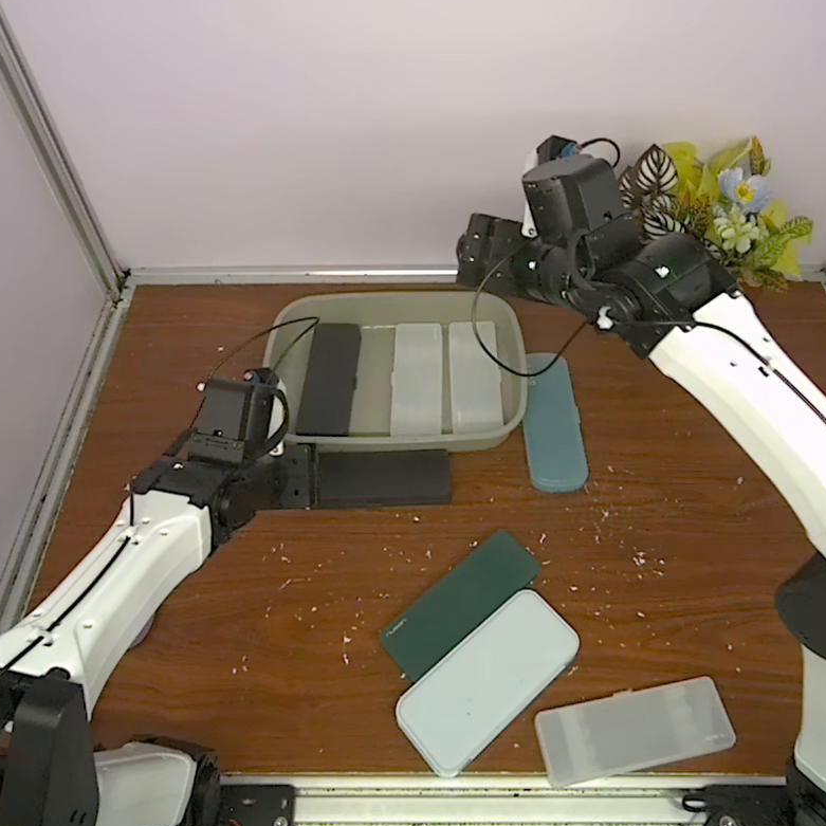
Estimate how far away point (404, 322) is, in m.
1.138
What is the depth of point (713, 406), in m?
0.526
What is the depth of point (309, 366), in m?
1.099
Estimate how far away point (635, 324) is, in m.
0.532
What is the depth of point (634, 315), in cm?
52.9
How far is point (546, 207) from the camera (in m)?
0.575
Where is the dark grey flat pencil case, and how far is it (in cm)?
(415, 475), 99.0 cm
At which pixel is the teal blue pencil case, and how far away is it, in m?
(553, 422), 1.044 m
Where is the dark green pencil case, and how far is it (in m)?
(483, 584), 0.898 m
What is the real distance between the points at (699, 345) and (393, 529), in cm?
55.9
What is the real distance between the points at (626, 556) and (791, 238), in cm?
44.2
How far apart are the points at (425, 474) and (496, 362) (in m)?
0.378
